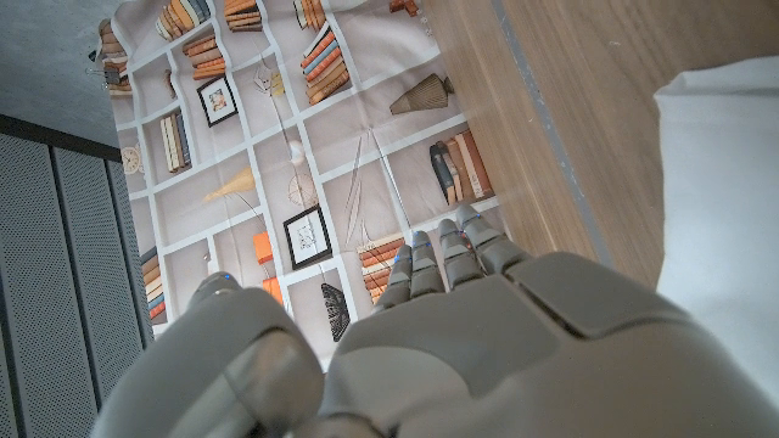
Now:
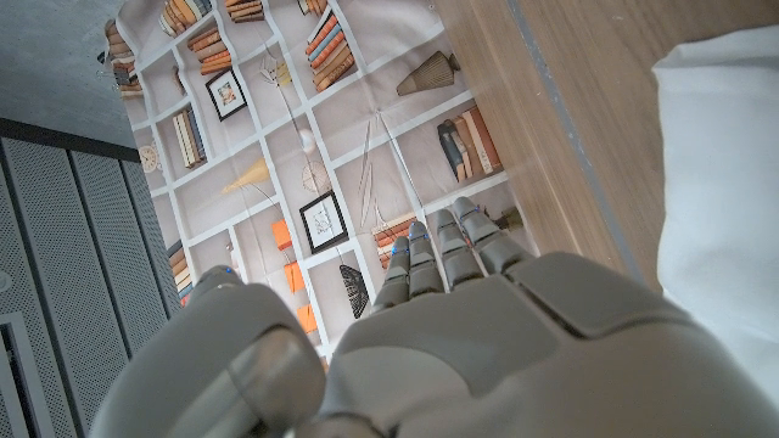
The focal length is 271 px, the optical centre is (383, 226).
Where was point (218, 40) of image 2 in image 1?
[214, 47]
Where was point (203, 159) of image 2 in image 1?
[188, 165]
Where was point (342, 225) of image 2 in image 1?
[326, 242]
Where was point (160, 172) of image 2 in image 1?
[141, 174]
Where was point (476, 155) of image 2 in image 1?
[467, 178]
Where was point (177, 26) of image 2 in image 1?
[173, 30]
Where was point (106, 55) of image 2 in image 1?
[98, 53]
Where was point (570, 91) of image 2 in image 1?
[563, 119]
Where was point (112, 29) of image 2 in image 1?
[106, 29]
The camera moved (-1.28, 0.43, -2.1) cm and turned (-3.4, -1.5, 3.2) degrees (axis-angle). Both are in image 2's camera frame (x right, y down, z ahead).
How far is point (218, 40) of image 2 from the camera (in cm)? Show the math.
Match in image 1: (214, 47)
Lens distortion: small, but non-square pixels can throw off triangulation
Depth by eye ≈ 72.8 cm
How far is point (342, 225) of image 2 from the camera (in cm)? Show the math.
Match in image 1: (326, 242)
Lens distortion: small
Corrected for the turn = (326, 242) rotated by (3.4, 1.5, -3.2) degrees = (334, 229)
Parallax in x = 334 - 342 = -8 px, too small to triangulate
Depth by eye ≈ 60.9 cm
